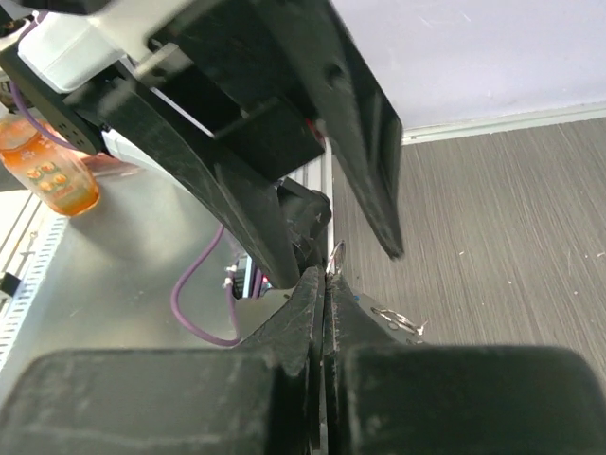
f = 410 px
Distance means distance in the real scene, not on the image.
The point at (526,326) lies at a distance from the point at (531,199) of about 19.1 cm.
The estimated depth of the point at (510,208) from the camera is 54.6 cm.
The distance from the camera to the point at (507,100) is 69.4 cm.
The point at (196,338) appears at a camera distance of 54.2 cm.
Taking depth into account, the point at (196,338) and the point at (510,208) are 45.9 cm apart.
